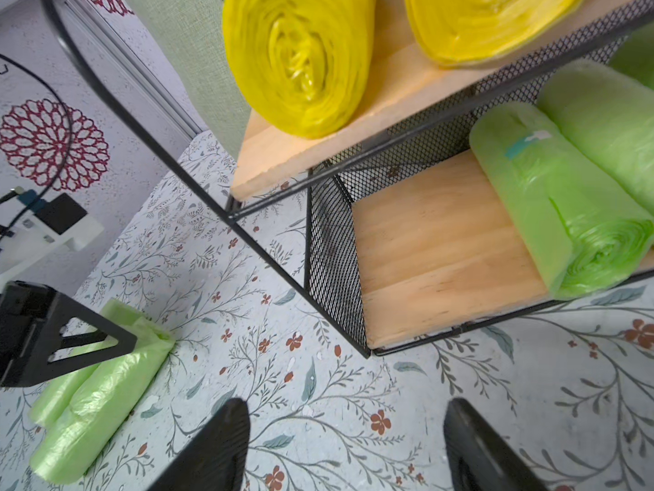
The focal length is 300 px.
Q: Give me the side offset to the green roll located at 586,231, measured from the fingertips. [centimeters]
A: right 12.0
Q: Give me the side offset to the green cushion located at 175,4, measured from the fingertips. [centimeters]
A: left 16.5
Q: Along the gripper's pointing direction, how far is the fingertip plane from the green cushion, in centimeters? Leave out the unit.
A: 28.8
